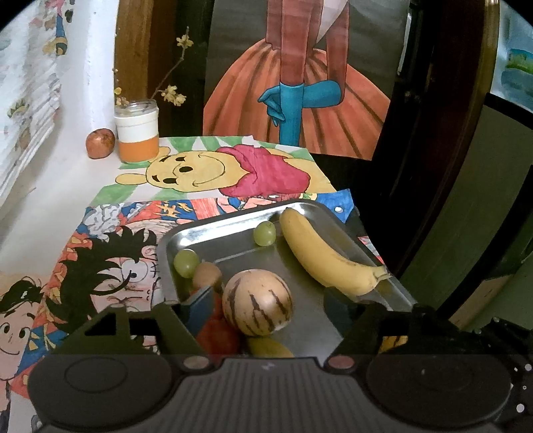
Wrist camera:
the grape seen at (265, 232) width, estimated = 2 centimetres.
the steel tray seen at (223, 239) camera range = 26 centimetres.
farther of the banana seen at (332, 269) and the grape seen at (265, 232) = The grape.
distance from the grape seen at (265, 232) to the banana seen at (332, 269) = 8 centimetres.
